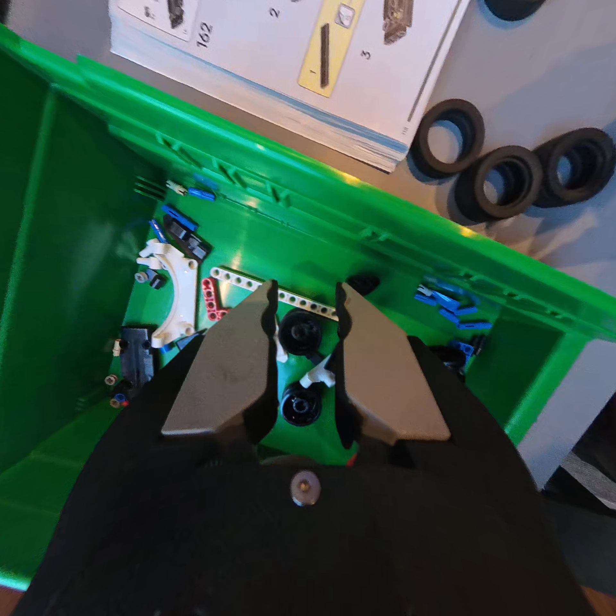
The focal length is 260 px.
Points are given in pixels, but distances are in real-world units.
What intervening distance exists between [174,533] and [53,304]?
148mm

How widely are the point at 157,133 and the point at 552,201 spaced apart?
0.230 m

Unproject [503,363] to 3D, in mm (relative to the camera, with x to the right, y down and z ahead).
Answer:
(138, 39, 182)

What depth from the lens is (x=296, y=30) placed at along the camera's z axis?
0.499 ft

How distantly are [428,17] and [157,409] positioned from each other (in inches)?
9.28

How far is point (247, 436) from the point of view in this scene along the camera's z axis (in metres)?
0.069

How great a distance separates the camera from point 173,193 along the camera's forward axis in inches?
6.93

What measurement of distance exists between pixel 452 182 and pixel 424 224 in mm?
124

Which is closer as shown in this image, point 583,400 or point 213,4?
point 213,4

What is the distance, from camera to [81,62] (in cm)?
7.7

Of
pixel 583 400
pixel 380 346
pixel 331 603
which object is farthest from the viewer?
pixel 583 400

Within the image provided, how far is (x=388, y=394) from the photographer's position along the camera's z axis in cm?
7.3

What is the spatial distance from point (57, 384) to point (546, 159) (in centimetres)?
33.3

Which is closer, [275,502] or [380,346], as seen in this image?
[275,502]

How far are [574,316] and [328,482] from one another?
0.140m

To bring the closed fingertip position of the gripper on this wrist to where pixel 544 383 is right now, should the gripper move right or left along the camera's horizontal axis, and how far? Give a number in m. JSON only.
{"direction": "right", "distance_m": 0.145}

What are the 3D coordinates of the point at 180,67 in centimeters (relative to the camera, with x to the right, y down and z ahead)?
(-7.9, -14.8, 16.0)

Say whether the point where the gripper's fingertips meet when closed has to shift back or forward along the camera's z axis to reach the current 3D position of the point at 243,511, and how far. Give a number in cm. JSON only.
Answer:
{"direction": "back", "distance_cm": 10.6}

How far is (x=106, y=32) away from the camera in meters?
0.157

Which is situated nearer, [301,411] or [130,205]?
[130,205]

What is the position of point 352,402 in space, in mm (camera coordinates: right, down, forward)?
(12, 26, 70)

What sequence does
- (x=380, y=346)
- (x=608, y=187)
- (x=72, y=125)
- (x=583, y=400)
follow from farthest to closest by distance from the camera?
(x=583, y=400) → (x=608, y=187) → (x=72, y=125) → (x=380, y=346)

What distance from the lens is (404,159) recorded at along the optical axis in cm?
17.6

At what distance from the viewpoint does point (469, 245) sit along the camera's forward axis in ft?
0.294

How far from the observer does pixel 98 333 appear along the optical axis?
0.173m

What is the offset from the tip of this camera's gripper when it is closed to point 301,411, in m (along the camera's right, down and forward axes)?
(-0.005, 0.094, 0.045)

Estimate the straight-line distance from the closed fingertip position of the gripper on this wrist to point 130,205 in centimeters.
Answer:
11.7
